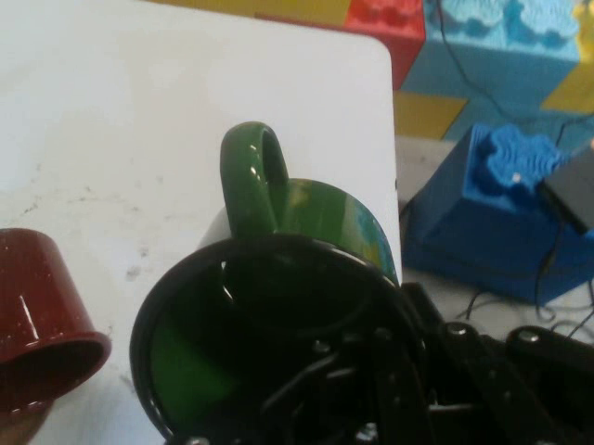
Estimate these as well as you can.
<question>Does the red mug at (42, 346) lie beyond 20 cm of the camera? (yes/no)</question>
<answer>Yes.</answer>
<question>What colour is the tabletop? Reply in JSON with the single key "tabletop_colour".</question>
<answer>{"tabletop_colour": "white"}</answer>
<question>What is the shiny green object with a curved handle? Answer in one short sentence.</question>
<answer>It is a mug.</answer>
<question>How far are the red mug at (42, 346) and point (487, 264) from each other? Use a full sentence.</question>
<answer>The distance separating the red mug at (42, 346) and point (487, 264) is roughly 87.2 cm.</answer>
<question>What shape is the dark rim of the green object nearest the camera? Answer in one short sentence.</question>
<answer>The rim is round.</answer>
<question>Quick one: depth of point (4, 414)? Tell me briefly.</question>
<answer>Judging by eye, point (4, 414) is 36.5 cm from the camera.</answer>
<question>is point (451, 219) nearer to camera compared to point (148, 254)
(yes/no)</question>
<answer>No.</answer>
